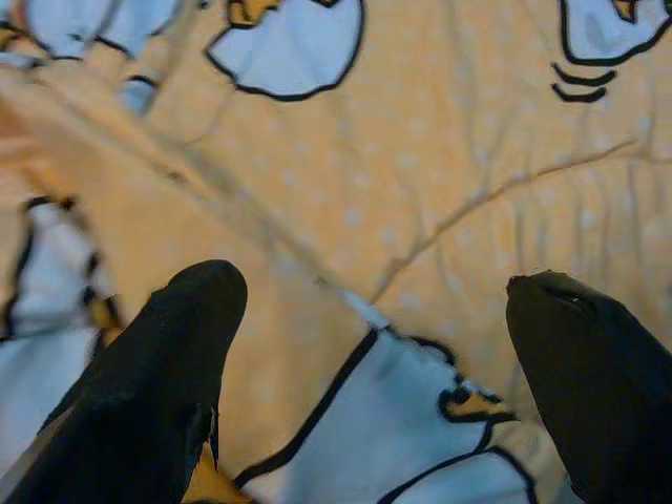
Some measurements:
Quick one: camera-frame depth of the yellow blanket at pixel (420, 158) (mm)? Estimated at 255 mm.
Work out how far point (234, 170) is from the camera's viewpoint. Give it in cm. Around 26 cm.
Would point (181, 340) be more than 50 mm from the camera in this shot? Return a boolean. true
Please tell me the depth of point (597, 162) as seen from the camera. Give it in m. The camera is 0.25 m from point (597, 162).
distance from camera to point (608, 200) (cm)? 24 cm, roughly.
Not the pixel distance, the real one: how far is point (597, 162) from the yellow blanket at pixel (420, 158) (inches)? I get 4 in.
